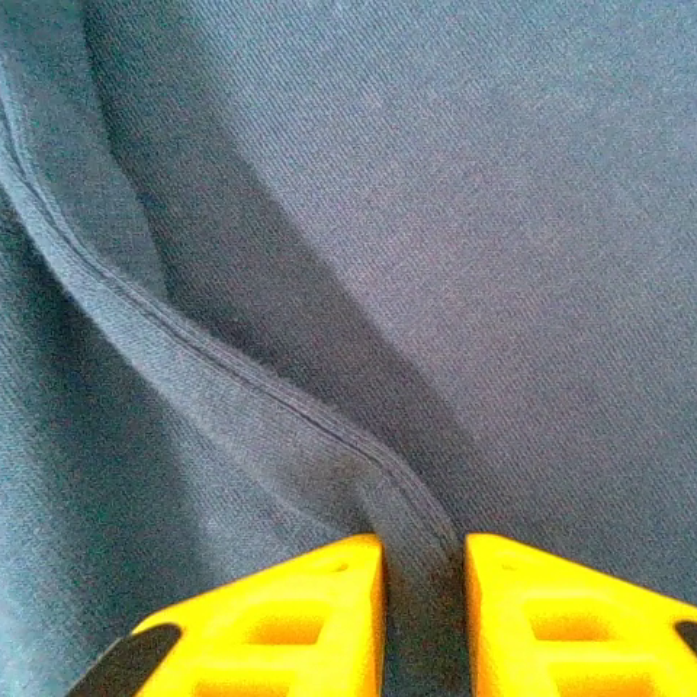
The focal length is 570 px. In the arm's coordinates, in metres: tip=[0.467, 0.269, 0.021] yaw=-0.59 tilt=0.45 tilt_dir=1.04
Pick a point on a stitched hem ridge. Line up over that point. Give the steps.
Stitched hem ridge: pixel (247, 407)
Going straight down, the gripper lands at: (424, 565)
Error right in the picture ≈ -0.026 m
Error up in the picture ≈ 0.027 m
Picture right, in the arm's axes = (cos(yaw), sin(yaw)) = (cos(-0.59), sin(-0.59)) = (0.831, -0.556)
Picture up, in the arm's axes = (-sin(yaw), cos(yaw)) = (0.556, 0.831)
Move = error right · picture right + error up · picture up = -0.026 · (0.831, -0.556) + 0.027 · (0.556, 0.831) = (-0.007, 0.037) m
Goal = tip + move = (0.467, 0.269) + (-0.007, 0.037) = (0.460, 0.306) m
Length of the move = √((-0.007)² + 0.037²) = 0.038 m
Lined up before the move (within 0.02 m)? 0.038 ≥ 0.02, so no
